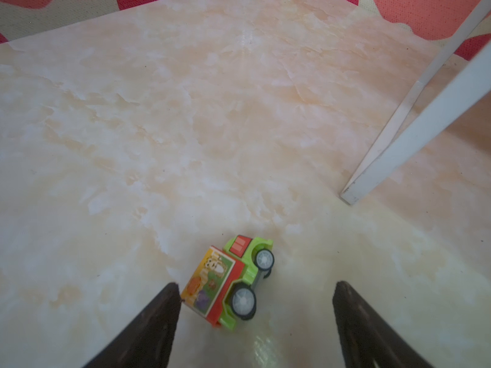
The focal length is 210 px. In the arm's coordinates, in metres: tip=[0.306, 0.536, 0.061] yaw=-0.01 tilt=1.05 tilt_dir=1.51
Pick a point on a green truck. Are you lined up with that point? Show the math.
Green truck: pixel (230, 283)
Spot straight below the gripper: (254, 297)
Gap right in the picture ≈ -0.012 m
Gap up in the picture ≈ 0.006 m
Picture right, in the arm's axes = (cos(yaw), sin(yaw)) = (cos(-0.01), sin(-0.01)) = (1.000, -0.010)
Picture up, in the arm's axes = (-sin(yaw), cos(yaw)) = (0.010, 1.000)
Move = gap right · picture right + gap up · picture up = -0.012 · (1.000, -0.010) + 0.006 · (0.010, 1.000) = (-0.012, 0.006) m
Goal = tip + move = (0.306, 0.536) + (-0.012, 0.006) = (0.294, 0.542) m
Distance to move = √((-0.012)² + 0.006²) = 0.013 m
Lined up (within 0.02 m)? 0.013 < 0.02, so yes
